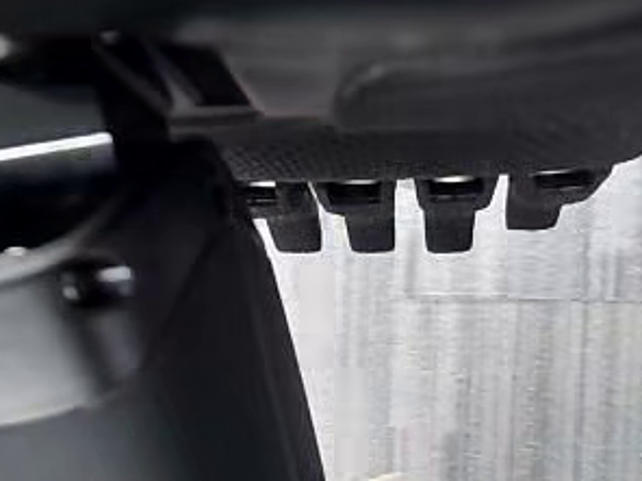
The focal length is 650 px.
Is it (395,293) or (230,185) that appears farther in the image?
(395,293)

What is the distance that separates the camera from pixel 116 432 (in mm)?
51

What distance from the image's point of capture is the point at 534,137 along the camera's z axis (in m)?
0.073

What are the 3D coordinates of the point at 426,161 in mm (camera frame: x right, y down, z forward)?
(13, -9, 81)

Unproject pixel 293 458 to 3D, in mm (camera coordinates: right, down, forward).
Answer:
(-3, 23, 68)

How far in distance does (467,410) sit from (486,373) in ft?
0.139

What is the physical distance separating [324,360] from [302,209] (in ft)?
2.029

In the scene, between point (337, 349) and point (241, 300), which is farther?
point (337, 349)

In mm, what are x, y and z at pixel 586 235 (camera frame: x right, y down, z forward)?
(241, -6, 578)

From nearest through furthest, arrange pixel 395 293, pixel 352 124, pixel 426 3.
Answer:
pixel 426 3 < pixel 352 124 < pixel 395 293

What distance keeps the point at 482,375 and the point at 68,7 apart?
607 mm

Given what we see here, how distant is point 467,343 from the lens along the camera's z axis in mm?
625

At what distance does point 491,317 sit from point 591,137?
1.851 feet

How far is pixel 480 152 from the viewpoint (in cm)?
7.8

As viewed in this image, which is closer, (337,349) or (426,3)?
(426,3)

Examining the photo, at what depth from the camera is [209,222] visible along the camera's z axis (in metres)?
0.063

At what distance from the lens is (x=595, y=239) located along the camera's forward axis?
573 millimetres

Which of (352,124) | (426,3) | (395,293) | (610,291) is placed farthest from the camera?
(395,293)

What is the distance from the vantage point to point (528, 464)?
57.7cm

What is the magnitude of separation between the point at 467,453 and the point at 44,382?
617 millimetres

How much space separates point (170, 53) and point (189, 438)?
31 millimetres

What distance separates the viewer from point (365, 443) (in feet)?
2.207

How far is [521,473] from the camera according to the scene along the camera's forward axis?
57.9cm
